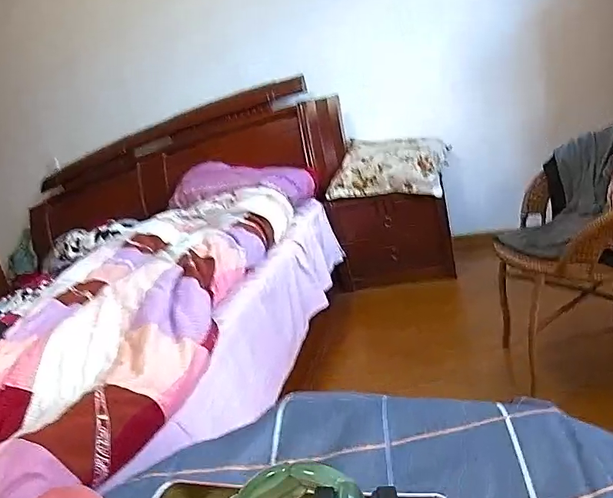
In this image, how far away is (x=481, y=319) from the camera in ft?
5.42

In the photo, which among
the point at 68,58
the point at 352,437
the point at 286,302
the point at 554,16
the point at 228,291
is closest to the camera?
the point at 352,437

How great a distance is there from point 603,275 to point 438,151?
1.25 meters

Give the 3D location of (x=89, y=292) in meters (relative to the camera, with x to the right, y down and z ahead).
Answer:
(-0.594, 0.087, 1.203)

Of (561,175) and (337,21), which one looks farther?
(337,21)

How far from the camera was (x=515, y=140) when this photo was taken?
2146mm

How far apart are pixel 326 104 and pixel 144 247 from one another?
1.07 m

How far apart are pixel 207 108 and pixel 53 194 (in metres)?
1.18

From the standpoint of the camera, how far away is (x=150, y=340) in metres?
0.81

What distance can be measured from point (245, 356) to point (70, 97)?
2.39 m

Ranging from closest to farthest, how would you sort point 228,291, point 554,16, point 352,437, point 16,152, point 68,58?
point 352,437 → point 228,291 → point 554,16 → point 68,58 → point 16,152

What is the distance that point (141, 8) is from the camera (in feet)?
7.79

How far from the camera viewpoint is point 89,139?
266.2 centimetres

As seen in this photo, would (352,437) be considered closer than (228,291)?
Yes

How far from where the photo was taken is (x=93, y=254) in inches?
60.83

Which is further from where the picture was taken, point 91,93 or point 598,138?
point 91,93

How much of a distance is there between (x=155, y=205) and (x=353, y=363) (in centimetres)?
141.3

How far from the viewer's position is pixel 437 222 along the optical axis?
1982mm

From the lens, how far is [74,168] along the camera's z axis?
8.613ft

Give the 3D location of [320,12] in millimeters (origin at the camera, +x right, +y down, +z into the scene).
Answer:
(40, -1217, 2192)

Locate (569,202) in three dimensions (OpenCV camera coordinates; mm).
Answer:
(766, -181, 1258)

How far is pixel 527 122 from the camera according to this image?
2106 millimetres

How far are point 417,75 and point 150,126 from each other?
1440 millimetres
